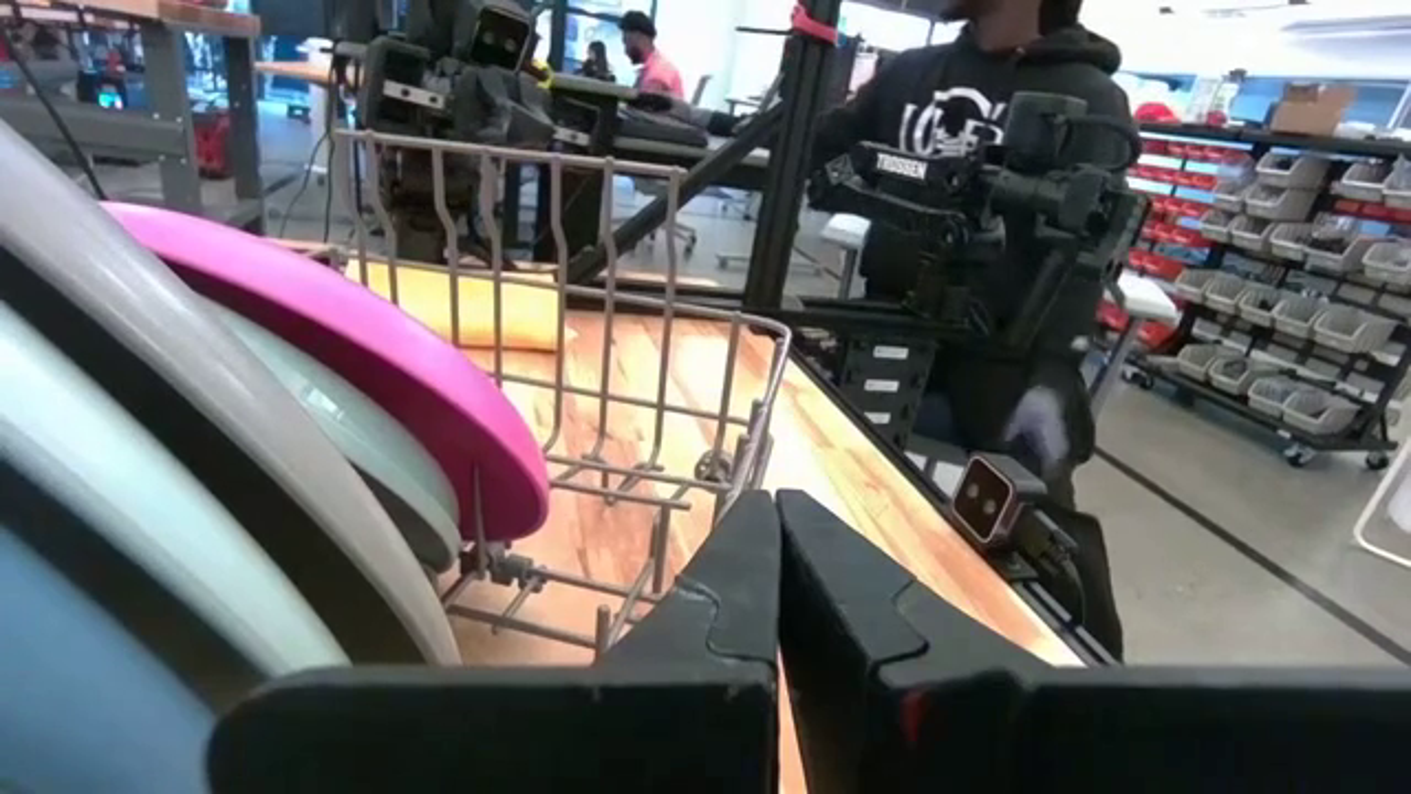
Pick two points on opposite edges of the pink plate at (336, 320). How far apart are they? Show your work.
Physical size: about 13.7 cm
Edge pixels: (217, 222), (544, 519)
Apparent size = sqrt((544 - 217)^2 + (519 - 222)^2) = 442 px
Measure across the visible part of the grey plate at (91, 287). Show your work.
Physical size: about 1.4 cm
Edge pixels: (173, 448), (259, 363)
Apparent size = sqrt((259 - 173)^2 + (448 - 363)^2) = 121 px
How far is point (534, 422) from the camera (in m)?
0.504
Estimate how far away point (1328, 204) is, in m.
3.379
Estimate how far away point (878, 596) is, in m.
0.071
